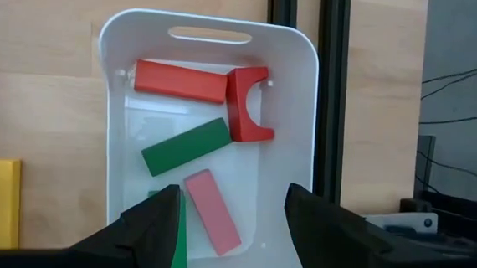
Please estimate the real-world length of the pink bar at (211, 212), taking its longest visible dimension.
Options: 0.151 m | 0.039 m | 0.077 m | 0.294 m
0.077 m
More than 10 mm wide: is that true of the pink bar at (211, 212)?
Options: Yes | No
Yes
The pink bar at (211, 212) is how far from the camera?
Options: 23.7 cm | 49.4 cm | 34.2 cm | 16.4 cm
23.7 cm
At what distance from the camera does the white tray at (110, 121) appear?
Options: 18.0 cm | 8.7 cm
18.0 cm
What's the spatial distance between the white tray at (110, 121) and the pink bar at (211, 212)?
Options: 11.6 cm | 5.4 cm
11.6 cm
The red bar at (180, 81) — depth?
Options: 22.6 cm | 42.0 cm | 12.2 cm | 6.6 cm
22.6 cm
